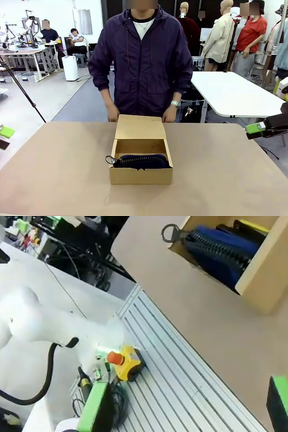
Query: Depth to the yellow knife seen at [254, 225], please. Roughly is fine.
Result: Approx. 20 in.
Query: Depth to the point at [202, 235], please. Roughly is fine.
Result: Approx. 19 in.
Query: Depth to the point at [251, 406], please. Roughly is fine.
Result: Approx. 16 in.
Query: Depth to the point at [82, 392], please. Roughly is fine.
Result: Approx. 42 in.
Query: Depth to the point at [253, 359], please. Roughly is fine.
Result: Approx. 17 in.
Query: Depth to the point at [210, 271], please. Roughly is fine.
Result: Approx. 21 in.
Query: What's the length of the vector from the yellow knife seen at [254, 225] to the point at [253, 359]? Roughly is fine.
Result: Approx. 10 in.
